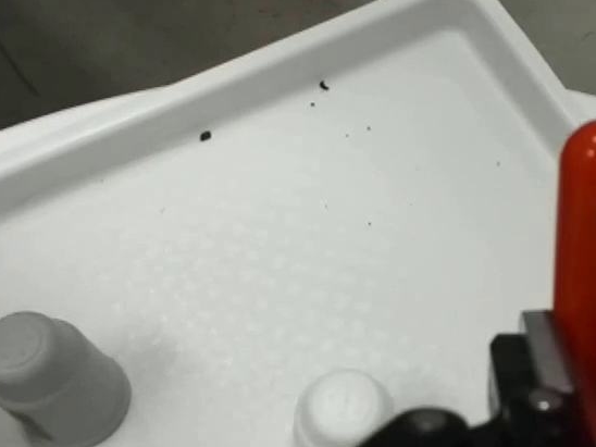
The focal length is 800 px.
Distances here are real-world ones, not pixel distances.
What is the distance between the spot at pixel 40,406 and the spot at pixel 57,82, measured point to point? No need to be exact. Answer: Looks like 1.2 m.
camera to the spot at pixel 67,10 distance pls
No need to be exact. Answer: 1.5 m, roughly.
From the camera, how far is the spot at pixel 57,82? No need to be exact. Answer: Maybe 1.4 m.
what depth is the spot at pixel 451,285 at
No need to be exact. Answer: 0.4 m from the camera.
